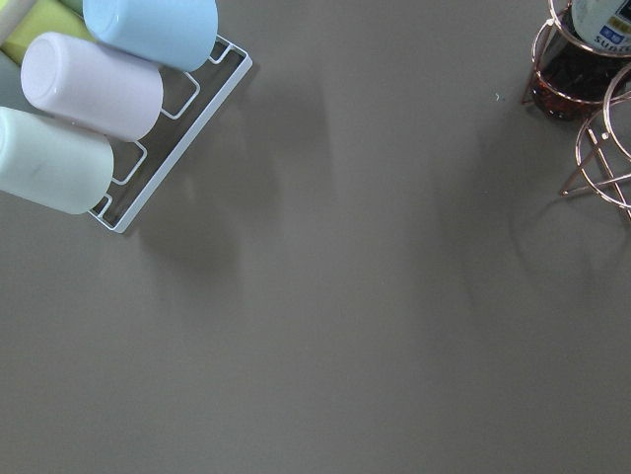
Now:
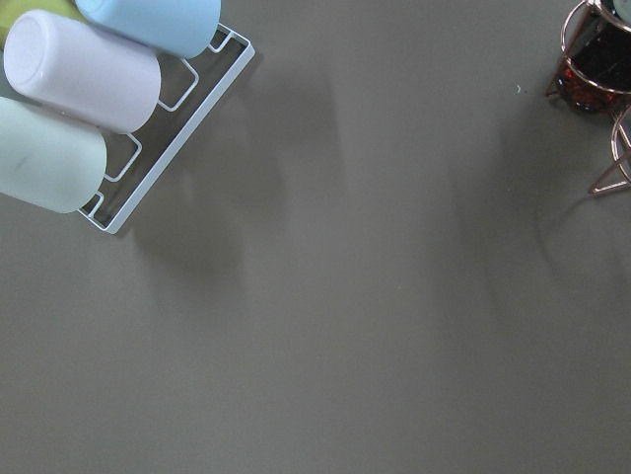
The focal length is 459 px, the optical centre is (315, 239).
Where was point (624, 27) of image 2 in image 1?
[582, 45]
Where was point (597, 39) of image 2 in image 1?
[565, 53]
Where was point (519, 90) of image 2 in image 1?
[497, 98]
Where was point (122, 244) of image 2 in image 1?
[129, 242]
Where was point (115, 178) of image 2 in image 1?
[123, 181]
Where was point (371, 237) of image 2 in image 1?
[358, 236]
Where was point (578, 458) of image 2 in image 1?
[545, 441]
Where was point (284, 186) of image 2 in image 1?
[278, 188]
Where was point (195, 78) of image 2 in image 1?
[197, 88]
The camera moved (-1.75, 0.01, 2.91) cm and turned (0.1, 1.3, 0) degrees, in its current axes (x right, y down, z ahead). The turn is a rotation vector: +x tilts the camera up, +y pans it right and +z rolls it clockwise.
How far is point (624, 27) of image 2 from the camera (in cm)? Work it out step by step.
Match in image 1: (582, 45)
Lens distortion: small
Without the rotation = (582, 45) rotated by (-0.1, -1.3, 0) degrees = (568, 48)
Disparity in x = 568 − 624 = -56 px
Pixels from centre = 568 − 315 = 253 px
Depth = (focal length × move right − pixels from centre × move ahead) ÷ disparity = (459 × (-1.75) − 253 × 2.91) ÷ (-56) = (-803.25 − 736.23) ÷ (-56) = -1539.48 ÷ (-56) = 27.5 cm
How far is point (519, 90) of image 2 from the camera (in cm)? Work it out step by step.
Match in image 1: (497, 98)
Lens distortion: small
Without the rotation = (497, 98) rotated by (-0.1, -1.3, 0) degrees = (485, 100)
Disparity in x = 485 − 519 = -34 px
Pixels from centre = 485 − 315 = 170 px
Depth = (focal length × move right − pixels from centre × move ahead) ÷ disparity = (459 × (-1.75) − 170 × 2.91) ÷ (-34) = (-803.25 − 494.7) ÷ (-34) = -1297.95 ÷ (-34) = 38.2 cm
